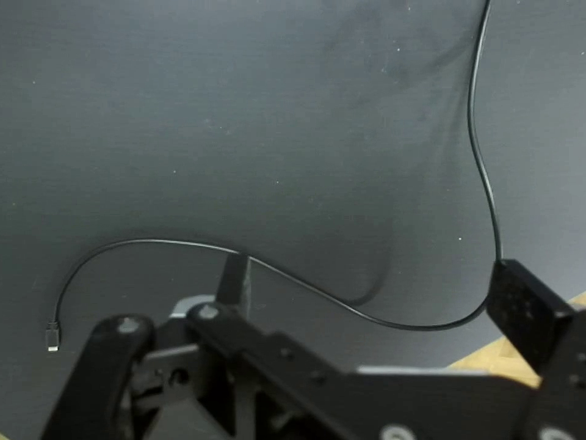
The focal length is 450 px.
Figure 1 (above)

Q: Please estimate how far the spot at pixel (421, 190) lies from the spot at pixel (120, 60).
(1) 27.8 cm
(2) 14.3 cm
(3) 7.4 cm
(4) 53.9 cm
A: 1
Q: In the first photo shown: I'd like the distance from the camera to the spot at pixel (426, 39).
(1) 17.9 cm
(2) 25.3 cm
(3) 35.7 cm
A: 3
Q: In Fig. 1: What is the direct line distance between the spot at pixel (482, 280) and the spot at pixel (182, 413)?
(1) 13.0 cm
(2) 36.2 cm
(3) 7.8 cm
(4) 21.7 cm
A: 2
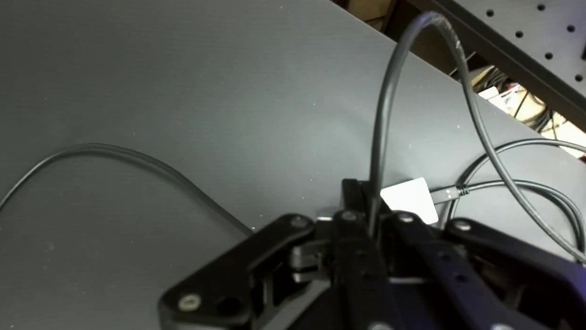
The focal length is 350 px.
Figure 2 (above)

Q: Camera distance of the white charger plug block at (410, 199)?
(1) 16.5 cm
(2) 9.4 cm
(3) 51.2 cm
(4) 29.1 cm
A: 4
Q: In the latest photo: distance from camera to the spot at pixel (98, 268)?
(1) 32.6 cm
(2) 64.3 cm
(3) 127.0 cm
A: 1
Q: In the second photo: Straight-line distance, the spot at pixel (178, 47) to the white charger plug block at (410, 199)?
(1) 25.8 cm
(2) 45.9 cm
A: 1
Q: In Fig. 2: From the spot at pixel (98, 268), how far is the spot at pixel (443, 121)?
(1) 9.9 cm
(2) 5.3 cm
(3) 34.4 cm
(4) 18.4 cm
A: 3
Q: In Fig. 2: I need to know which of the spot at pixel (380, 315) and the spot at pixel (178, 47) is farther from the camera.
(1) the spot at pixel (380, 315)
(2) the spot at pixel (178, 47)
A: 2
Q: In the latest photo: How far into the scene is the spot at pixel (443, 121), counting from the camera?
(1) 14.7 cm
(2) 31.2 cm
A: 2
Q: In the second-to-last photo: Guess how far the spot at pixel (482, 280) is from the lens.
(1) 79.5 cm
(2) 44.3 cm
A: 2
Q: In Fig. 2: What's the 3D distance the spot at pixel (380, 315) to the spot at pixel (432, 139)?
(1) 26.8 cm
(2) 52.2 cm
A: 1
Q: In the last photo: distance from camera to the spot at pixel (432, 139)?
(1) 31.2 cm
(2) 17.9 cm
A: 1
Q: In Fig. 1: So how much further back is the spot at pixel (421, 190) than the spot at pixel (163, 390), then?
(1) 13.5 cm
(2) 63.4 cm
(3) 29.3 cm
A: 3
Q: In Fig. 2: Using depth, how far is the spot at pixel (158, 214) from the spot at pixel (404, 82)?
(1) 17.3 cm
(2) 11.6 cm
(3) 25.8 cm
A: 3
